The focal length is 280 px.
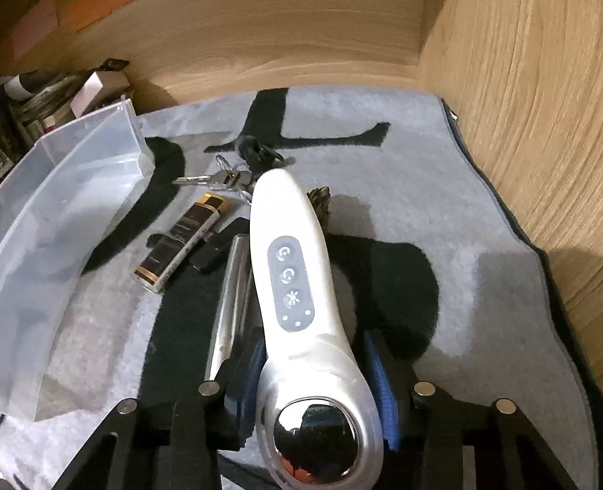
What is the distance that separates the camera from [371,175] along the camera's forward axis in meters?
0.204

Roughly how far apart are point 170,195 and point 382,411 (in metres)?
0.212

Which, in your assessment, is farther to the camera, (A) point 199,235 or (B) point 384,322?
(A) point 199,235

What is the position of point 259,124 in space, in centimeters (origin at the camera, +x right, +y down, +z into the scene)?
(-4.5, -12.7, 27.1)

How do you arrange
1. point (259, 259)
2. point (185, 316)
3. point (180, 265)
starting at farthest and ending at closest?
point (180, 265) → point (185, 316) → point (259, 259)

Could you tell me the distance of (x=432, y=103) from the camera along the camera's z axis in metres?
0.239

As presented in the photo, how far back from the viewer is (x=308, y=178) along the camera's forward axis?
0.678 feet

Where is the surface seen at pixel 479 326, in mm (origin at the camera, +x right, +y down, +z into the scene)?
(90, 40, 116)

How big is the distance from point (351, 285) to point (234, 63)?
0.361 metres

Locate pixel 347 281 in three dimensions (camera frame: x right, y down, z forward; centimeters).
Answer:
(2.4, 1.9, 14.3)

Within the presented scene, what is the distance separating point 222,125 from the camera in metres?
0.279

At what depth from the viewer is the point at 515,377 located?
9.4 centimetres

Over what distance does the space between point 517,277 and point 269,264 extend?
138mm

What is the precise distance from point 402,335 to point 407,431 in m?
0.064

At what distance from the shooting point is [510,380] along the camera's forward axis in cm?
9.4

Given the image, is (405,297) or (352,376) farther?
(405,297)

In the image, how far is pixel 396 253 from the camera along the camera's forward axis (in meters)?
0.152

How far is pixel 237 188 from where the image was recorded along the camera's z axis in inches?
8.01

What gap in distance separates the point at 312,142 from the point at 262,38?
0.210 metres

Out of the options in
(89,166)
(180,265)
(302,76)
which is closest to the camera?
(180,265)

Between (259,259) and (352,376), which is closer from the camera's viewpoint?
(352,376)

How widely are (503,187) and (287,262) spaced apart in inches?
6.88

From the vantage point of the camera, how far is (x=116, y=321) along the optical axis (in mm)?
138
